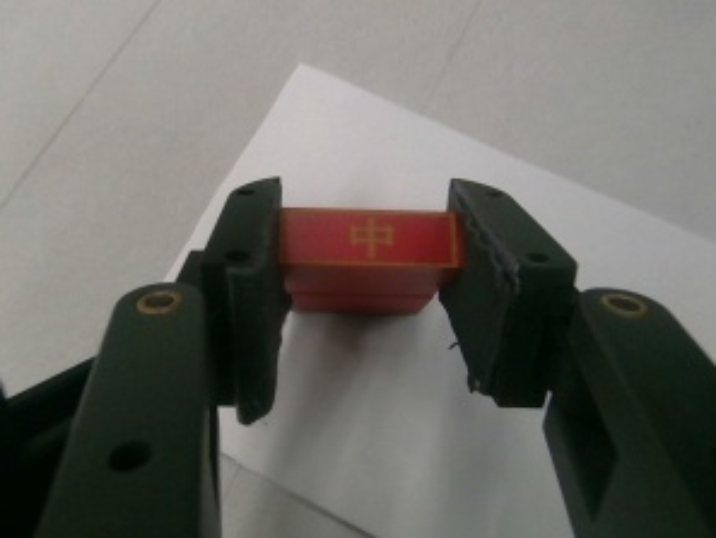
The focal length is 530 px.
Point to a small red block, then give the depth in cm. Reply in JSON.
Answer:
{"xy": [370, 249], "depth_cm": 10.1}

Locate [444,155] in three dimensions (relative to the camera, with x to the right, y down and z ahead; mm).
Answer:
(24, -32, 151)

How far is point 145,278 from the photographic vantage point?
135 mm

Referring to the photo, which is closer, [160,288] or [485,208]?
[160,288]

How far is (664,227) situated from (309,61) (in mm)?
112

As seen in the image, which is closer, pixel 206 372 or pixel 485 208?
pixel 206 372

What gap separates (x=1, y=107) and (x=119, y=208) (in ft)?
0.17

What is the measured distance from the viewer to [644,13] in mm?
172

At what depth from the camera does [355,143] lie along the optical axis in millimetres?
151

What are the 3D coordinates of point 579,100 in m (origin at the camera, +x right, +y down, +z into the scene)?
(0.066, -0.050, 0.160)

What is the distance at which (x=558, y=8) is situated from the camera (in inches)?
6.73

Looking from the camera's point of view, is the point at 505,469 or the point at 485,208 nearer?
the point at 485,208

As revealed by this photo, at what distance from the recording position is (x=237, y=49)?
6.27 inches

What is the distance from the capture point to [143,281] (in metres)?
0.13

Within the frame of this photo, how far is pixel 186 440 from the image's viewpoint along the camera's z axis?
0.05 metres

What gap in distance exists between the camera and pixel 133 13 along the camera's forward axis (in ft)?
0.53

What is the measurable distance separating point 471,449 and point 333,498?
0.113ft

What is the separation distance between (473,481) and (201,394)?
0.09 meters
